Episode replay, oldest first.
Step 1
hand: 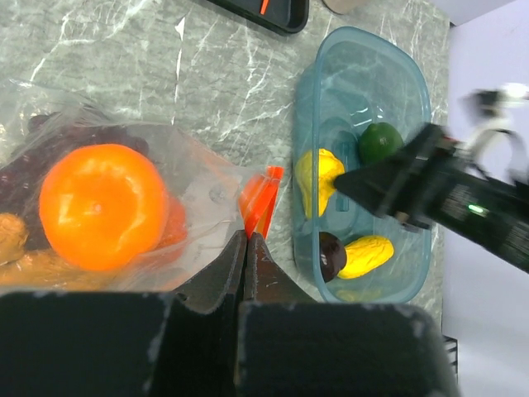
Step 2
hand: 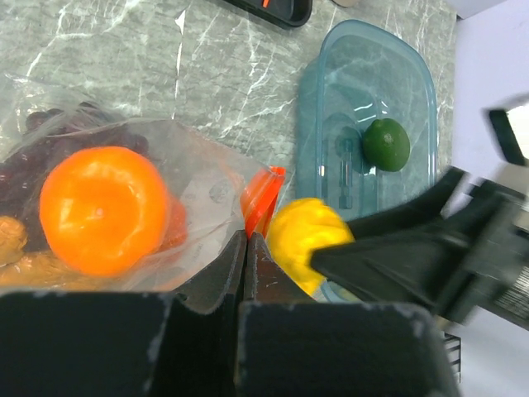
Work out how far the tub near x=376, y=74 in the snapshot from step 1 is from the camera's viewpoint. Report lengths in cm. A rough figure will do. That's 56 centimeters.
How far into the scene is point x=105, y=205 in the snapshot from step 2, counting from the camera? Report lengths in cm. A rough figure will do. I'd say 20 centimeters.
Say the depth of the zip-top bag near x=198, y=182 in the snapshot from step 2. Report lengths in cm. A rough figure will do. The zip-top bag near x=198, y=182 in the snapshot from step 2 sits about 35 centimeters away.
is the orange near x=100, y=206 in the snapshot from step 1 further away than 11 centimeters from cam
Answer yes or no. yes
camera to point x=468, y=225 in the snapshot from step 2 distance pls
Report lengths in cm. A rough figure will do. The depth is 18 centimeters.
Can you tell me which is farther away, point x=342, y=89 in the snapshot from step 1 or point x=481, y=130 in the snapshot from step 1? Point x=342, y=89 in the snapshot from step 1 sits farther back.
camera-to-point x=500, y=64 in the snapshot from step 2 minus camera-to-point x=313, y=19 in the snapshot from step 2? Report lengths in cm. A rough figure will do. Point x=500, y=64 in the snapshot from step 2 is 20 centimeters farther back.
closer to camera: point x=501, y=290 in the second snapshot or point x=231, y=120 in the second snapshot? It looks like point x=501, y=290 in the second snapshot is nearer.
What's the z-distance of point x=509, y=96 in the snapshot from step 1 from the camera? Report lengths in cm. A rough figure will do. It's roughly 30 centimeters from the lens.
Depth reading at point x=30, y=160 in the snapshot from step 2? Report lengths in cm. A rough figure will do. About 26 centimeters.
